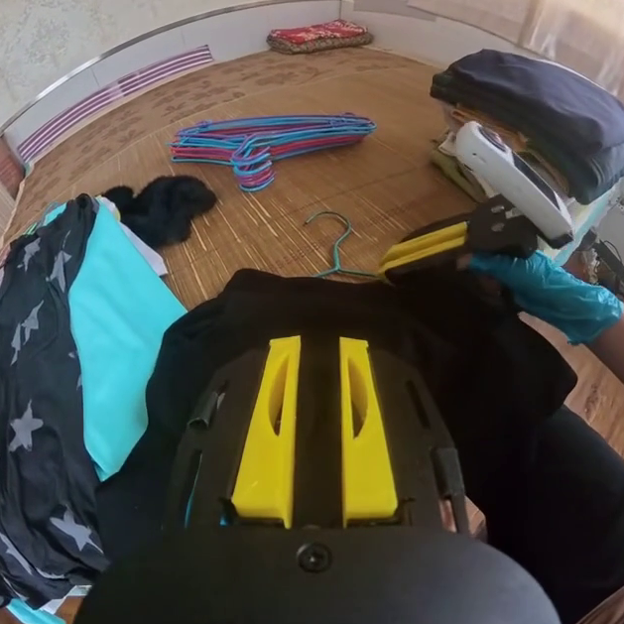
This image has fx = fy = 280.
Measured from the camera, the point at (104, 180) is 81 centimeters away.
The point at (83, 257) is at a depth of 40 centimeters.
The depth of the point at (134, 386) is 32 centimeters.
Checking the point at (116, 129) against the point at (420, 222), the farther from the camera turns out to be the point at (116, 129).
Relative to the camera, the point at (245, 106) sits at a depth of 97 centimeters.
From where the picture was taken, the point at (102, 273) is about 40 centimeters away.
